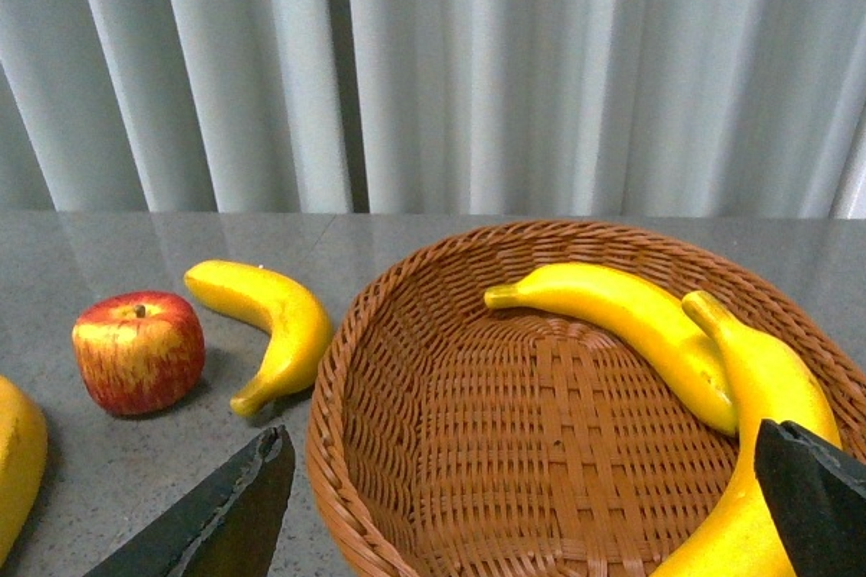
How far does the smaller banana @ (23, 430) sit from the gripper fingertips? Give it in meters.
approx. 0.296 m

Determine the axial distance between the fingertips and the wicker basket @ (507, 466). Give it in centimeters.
approx. 13.6 cm

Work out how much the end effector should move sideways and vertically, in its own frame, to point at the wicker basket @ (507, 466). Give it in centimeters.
right: 1.5 cm / down: 14.5 cm

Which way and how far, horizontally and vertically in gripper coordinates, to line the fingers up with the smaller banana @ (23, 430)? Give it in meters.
left: 0.228 m / down: 0.126 m

